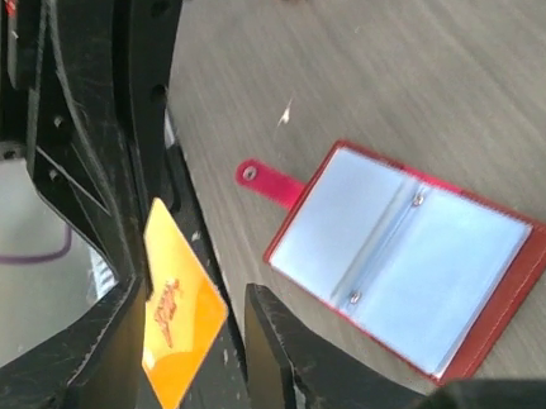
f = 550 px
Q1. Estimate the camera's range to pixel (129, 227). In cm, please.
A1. Somewhere near 21.0 cm.

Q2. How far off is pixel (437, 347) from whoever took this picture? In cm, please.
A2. 31.4 cm from the camera.

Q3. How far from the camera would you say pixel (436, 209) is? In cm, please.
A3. Maybe 34.2 cm.

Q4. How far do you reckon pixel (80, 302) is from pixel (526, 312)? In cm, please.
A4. 37.4 cm

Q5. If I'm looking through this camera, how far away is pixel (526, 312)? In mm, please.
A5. Roughly 304 mm from the viewpoint.

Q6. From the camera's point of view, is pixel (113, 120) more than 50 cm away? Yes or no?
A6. no

